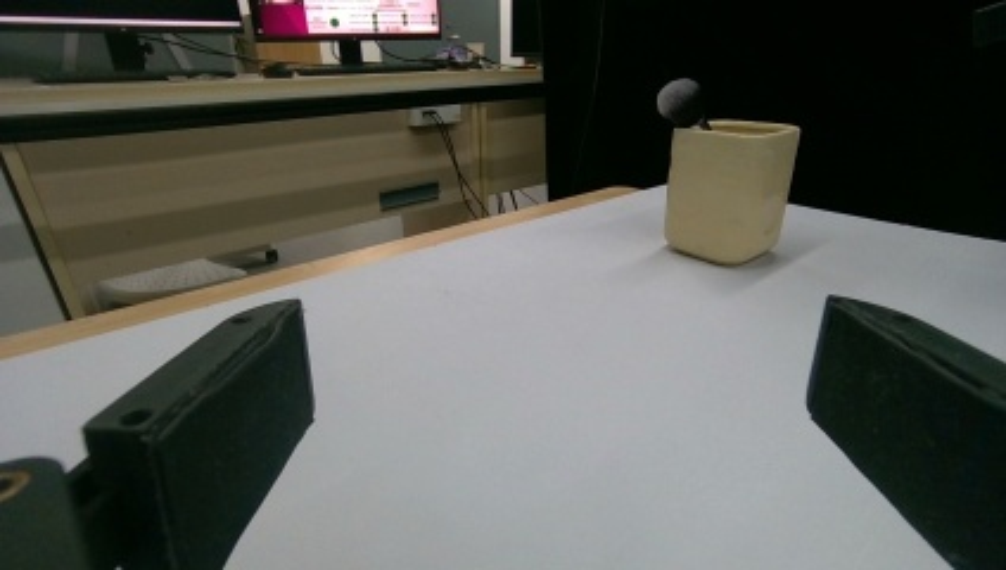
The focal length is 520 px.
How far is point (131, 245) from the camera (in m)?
1.201
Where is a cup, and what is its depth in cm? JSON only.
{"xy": [734, 160], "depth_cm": 39.5}
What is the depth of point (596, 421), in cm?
25.5
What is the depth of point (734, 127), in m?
0.463
